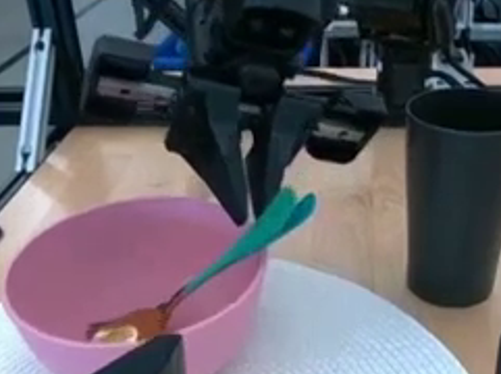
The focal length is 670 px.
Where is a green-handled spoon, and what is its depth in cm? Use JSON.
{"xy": [285, 215], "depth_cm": 37.3}
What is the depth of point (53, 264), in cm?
40.6
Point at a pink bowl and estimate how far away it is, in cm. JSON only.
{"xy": [111, 260], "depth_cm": 43.7}
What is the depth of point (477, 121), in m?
0.44
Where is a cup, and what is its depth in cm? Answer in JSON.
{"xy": [489, 158], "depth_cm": 39.2}
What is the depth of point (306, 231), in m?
0.54
